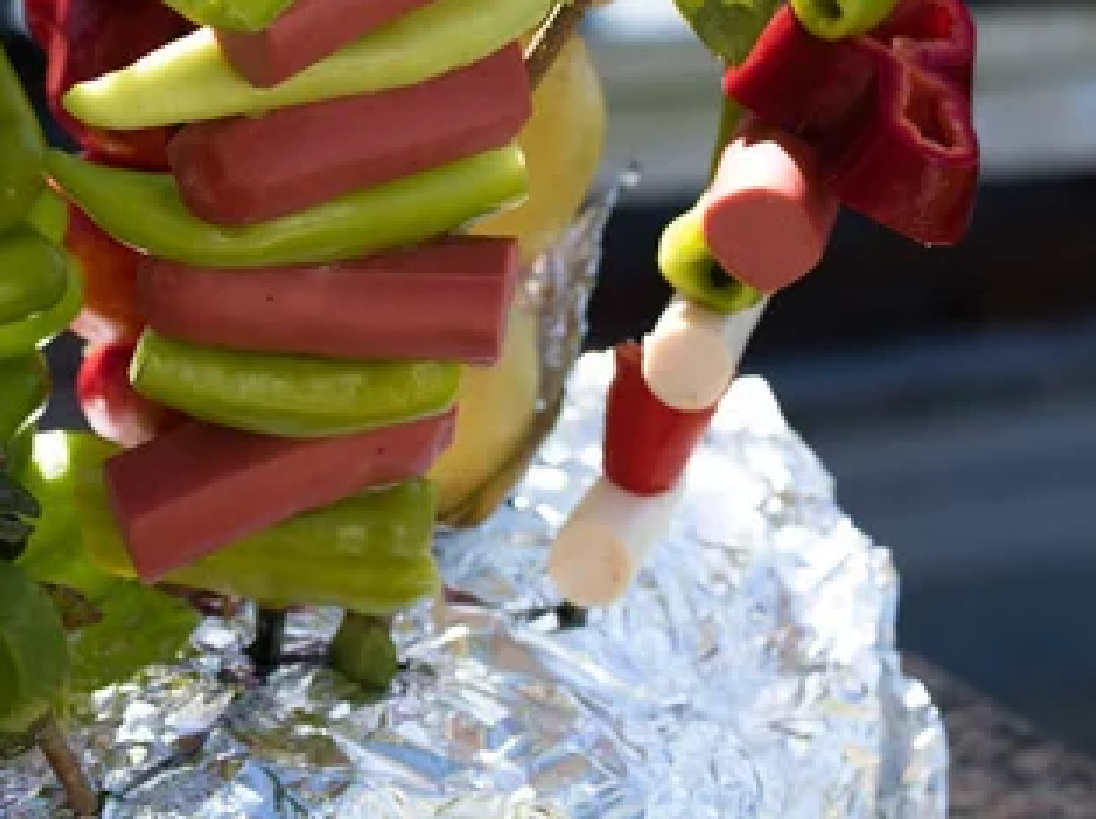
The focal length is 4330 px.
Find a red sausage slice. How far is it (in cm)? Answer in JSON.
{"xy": [348, 306], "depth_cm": 98.1}
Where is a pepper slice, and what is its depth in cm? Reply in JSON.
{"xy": [880, 110], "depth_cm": 101.4}
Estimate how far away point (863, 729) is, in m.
1.13
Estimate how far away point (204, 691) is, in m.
1.03
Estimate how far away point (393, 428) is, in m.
1.01
